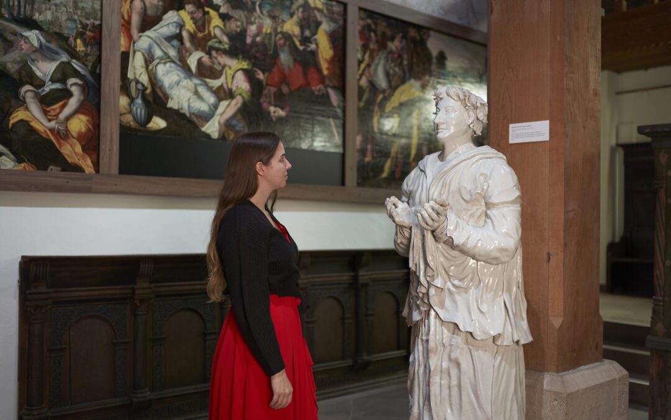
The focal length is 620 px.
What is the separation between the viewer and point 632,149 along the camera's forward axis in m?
8.49

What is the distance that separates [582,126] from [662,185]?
103cm

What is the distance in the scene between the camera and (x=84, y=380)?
13.6 ft

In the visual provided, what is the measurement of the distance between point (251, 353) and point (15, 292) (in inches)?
97.2

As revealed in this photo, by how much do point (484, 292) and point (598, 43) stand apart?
6.22ft

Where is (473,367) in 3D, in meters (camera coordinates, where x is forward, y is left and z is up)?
(2.64, -0.59, -0.67)

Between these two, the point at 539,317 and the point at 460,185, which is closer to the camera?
the point at 460,185

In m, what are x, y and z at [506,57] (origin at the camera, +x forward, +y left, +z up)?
(3.55, -0.98, 0.88)

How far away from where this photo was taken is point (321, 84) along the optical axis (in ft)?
18.9

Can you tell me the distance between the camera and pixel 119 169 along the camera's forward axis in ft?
14.8

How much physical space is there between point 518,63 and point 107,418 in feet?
11.6

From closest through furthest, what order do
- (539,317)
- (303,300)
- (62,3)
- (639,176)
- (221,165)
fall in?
(303,300), (539,317), (62,3), (221,165), (639,176)

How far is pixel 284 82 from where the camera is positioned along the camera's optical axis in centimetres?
548

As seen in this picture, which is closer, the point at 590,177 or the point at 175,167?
the point at 590,177

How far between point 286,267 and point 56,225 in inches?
99.0

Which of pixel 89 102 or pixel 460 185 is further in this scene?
pixel 89 102

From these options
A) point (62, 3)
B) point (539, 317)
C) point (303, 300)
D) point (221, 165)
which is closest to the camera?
point (303, 300)

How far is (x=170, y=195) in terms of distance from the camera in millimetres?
4715

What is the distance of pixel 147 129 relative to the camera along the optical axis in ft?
15.2

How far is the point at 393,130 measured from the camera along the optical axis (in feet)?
20.9

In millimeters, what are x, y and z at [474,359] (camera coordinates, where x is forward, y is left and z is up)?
(2633, -596, -640)

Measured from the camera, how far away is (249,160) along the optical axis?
241 centimetres

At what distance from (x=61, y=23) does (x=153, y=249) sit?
1.71 metres
